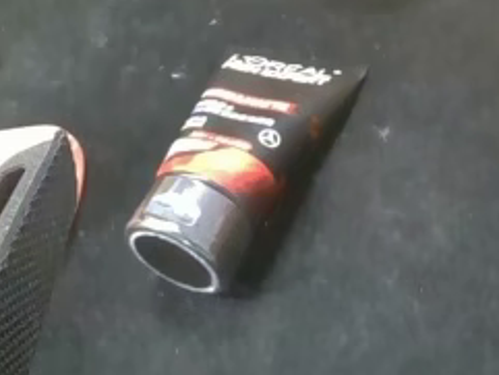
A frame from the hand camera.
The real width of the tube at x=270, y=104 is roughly 5.2 centimetres.
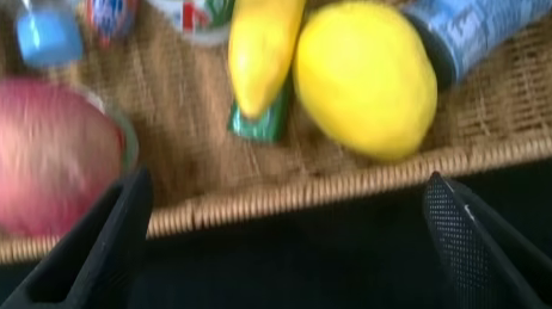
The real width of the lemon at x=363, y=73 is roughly 7.1 centimetres.
